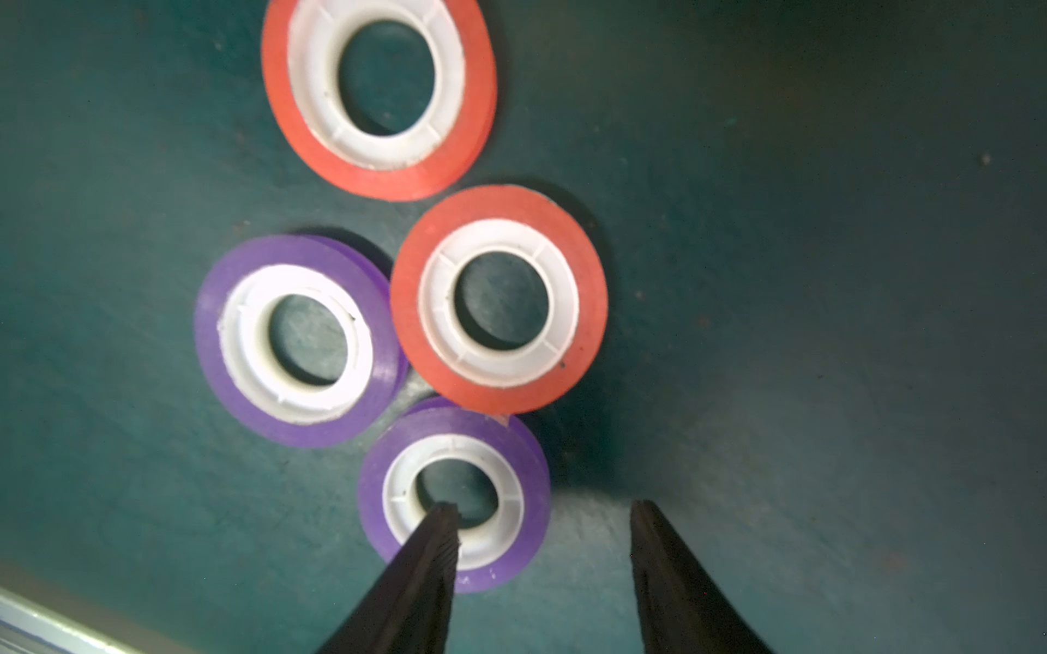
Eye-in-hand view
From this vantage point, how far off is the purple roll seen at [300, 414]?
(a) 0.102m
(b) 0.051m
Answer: (a) 0.102m
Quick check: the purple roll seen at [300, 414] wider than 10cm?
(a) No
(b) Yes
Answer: (a) No
